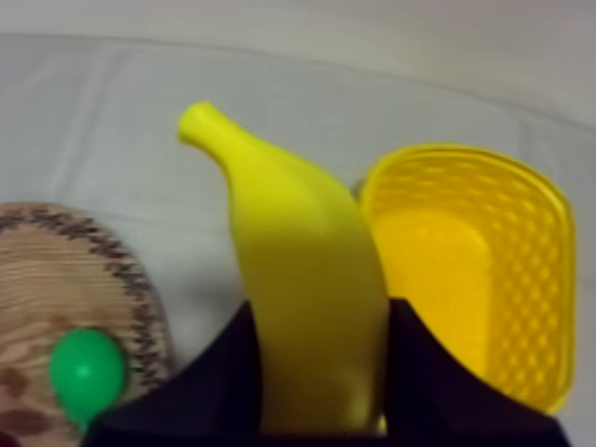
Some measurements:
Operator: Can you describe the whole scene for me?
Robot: A yellow banana is held up close to the camera between dark gripper fingers, above a pale grey surface. To the right is a yellow basket with a textured pattern on its sides. To the left is a round, brown, wood-like item with a shiny green object on it.
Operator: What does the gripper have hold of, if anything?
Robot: The gripper appears to be holding a yellow banana.
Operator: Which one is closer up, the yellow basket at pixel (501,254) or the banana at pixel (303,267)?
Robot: the banana
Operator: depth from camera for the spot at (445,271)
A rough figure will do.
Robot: ~438 millimetres
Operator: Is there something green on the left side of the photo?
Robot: Yes, there is a shiny, rounded green object on the left.
